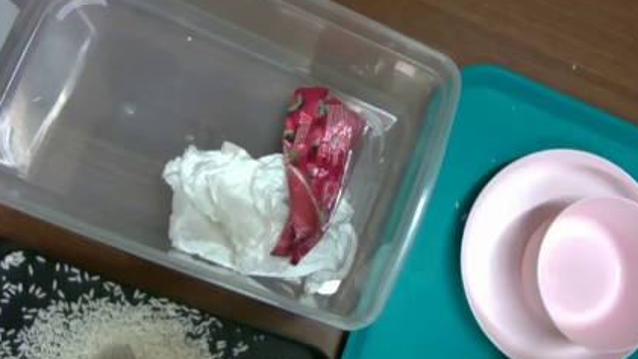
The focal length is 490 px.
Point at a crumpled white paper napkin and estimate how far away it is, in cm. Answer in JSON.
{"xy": [223, 206], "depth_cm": 33.9}
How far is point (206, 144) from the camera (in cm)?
38.2
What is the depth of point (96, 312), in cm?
36.5
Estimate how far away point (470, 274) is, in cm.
39.8
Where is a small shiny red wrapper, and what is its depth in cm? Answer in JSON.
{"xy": [314, 170], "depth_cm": 35.1}
